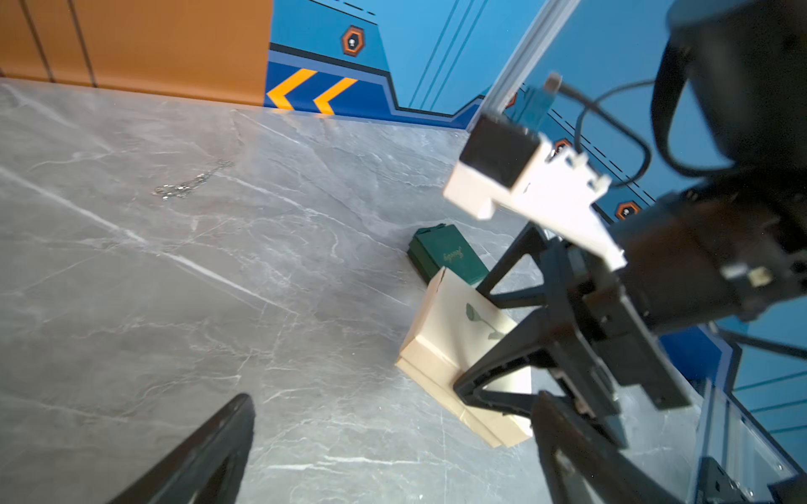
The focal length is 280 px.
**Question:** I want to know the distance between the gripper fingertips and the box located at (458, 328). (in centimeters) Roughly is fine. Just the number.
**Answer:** 11

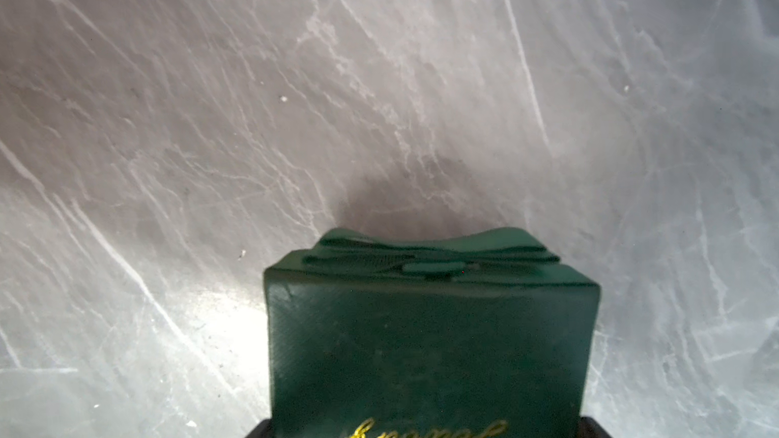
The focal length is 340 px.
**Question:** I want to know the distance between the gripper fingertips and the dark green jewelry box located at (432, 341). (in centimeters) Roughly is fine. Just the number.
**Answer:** 3

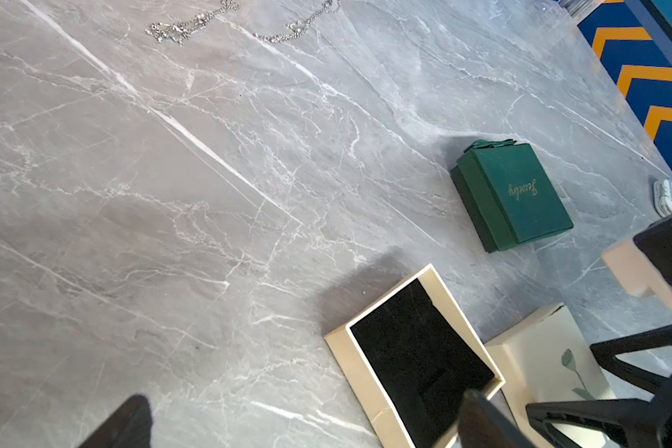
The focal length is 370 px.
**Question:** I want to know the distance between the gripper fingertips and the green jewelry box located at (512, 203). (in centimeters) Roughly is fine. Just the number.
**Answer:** 29

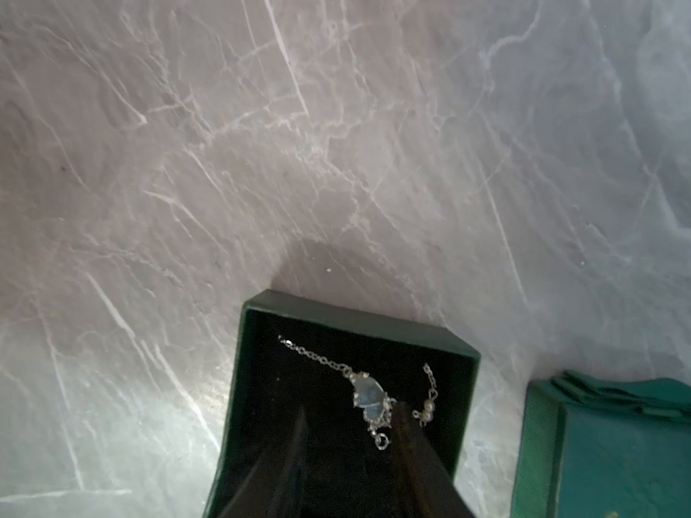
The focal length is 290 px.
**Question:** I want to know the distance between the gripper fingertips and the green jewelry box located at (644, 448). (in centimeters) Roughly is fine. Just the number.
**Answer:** 12

